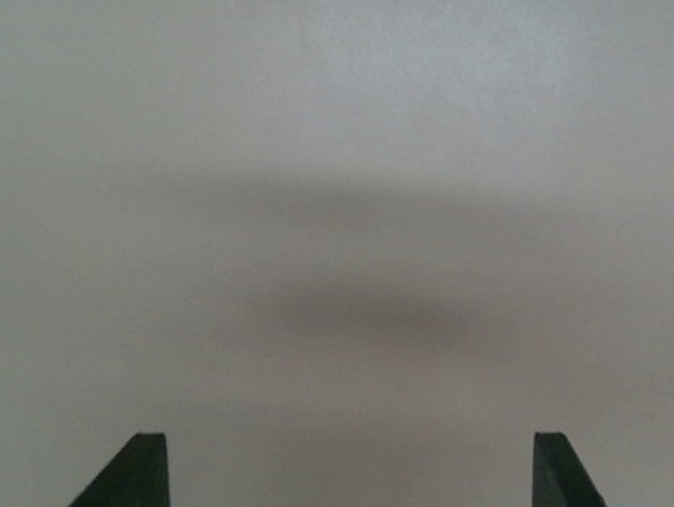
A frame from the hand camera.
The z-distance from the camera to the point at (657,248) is 0.416 metres.
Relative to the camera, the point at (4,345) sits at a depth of 0.498 metres.
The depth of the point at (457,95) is 0.406 metres.
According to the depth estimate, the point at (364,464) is 0.489 metres from the camera.
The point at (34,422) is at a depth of 0.512 metres.
